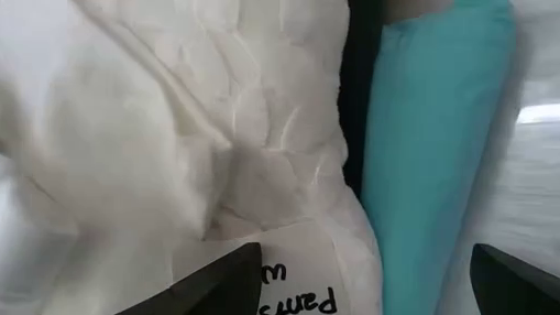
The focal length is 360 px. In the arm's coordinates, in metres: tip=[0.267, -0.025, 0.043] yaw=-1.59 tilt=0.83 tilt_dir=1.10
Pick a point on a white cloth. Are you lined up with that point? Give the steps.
White cloth: pixel (298, 297)
Where the gripper would land if lowered vertically: (366, 260)
Offset right in the image ~ -0.012 m
Offset up in the image ~ -0.010 m
Image right, in the arm's axes = (cos(yaw), sin(yaw)) = (cos(-1.59), sin(-1.59)) = (-0.019, -1.000)
Image up, in the arm's axes = (-sin(yaw), cos(yaw)) = (1.000, -0.019)
Move = offset right * image right + offset up * image up = -0.012 * (-0.019, -1.000) + (-0.010) * (1.000, -0.019) = (-0.010, 0.012) m
Goal = tip + move = (0.267, -0.025) + (-0.010, 0.012) = (0.257, -0.013) m
Length of the move = sqrt((-0.010)**2 + 0.012**2) = 0.016 m
Lined up (within 0.02 m)? 0.016 < 0.02, so yes
